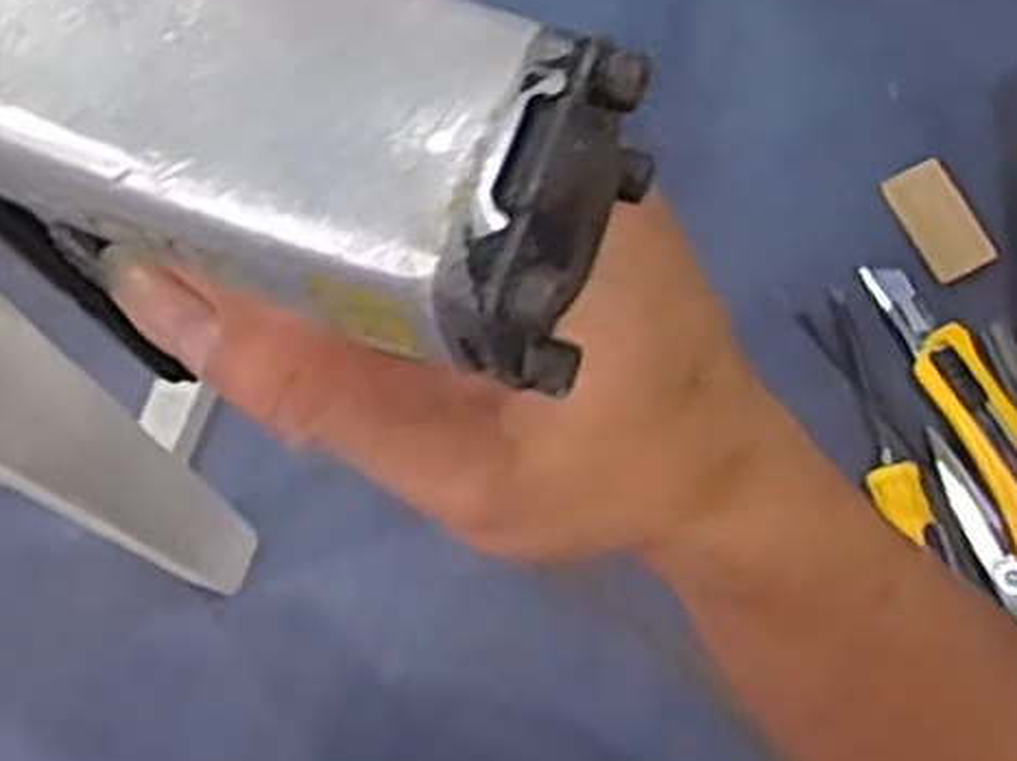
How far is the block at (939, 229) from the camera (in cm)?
76.4
